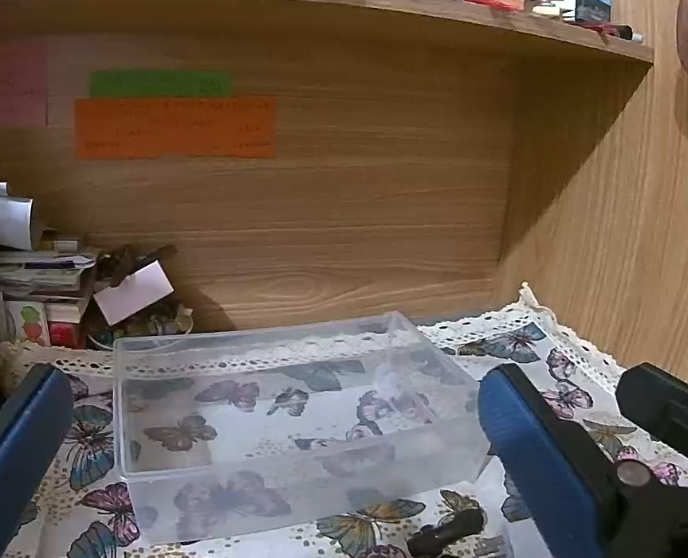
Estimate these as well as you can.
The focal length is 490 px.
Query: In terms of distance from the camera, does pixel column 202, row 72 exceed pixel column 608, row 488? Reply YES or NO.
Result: YES.
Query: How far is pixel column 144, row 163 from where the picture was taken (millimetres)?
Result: That's 455 mm.
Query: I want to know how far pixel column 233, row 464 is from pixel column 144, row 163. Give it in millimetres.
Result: Estimated: 328 mm.
